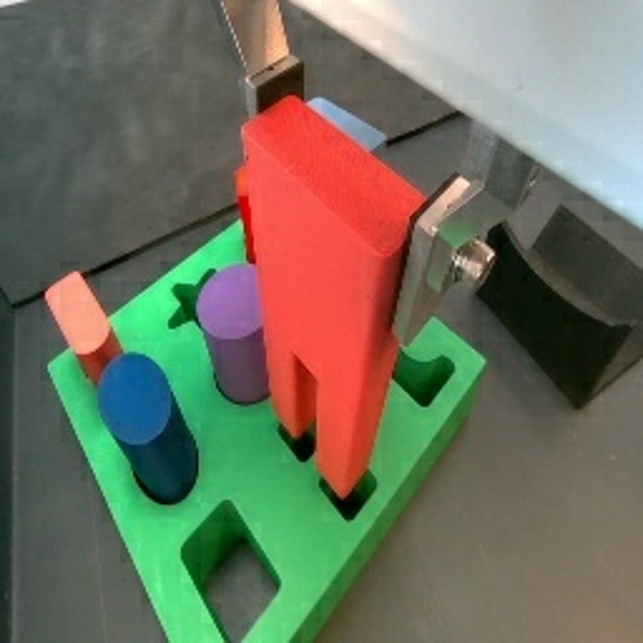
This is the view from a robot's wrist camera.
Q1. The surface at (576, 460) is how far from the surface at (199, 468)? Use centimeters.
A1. 26.9

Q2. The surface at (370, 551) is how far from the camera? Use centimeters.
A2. 25.1

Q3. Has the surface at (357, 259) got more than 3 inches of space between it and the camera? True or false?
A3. true

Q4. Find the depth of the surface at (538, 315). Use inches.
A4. 12.5

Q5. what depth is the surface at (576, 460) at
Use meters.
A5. 0.288

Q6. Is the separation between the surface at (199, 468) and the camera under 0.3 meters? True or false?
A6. true

